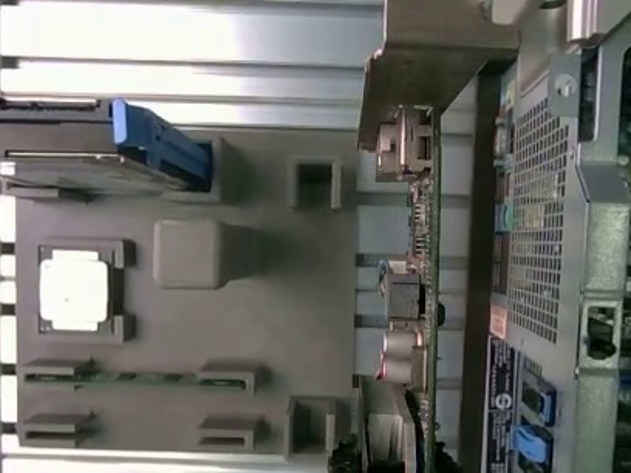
Operator: How far apart are pixel (169, 306) and the gpu near (421, 294) in real space, point to point, in inches? Leave out the unit.
Robot: 11.2
Operator: Estimate the camera's range to the gpu near (421, 294). Use inches. Leave out the unit.
Robot: 5.6
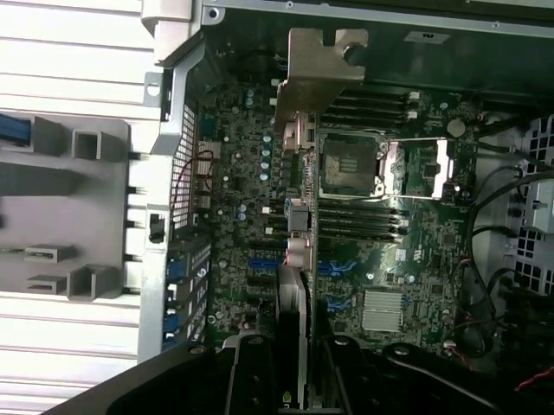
Operator: How far apart are the CPU socket near (351, 163) and pixel (427, 255) in real space, point to point, in inches? Leave out the unit.
Robot: 5.3
Operator: Estimate the camera's range to the CPU socket near (351, 163). Use inches. Leave out the unit.
Robot: 14.7
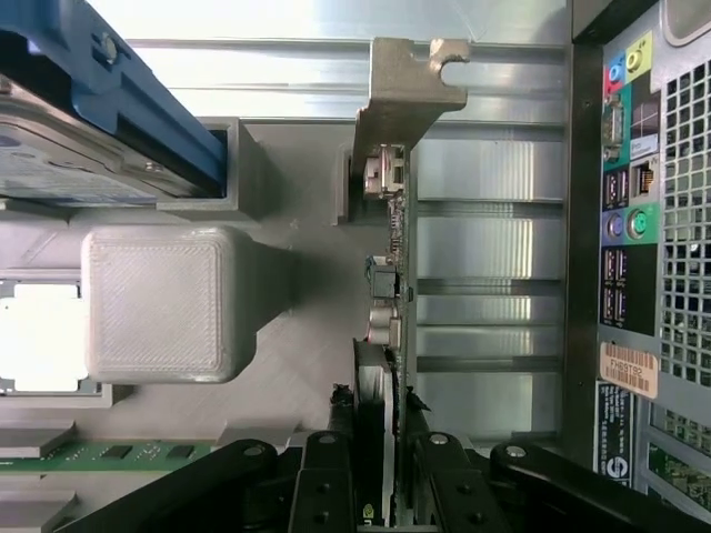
Operator: How far apart are pixel (79, 489) and the gpu near (390, 279) in real space, point to point, in inches? Leave out the unit.
Robot: 7.8
Operator: Estimate the camera's range to pixel (316, 275). Use inches. Leave out the unit.
Robot: 8.6
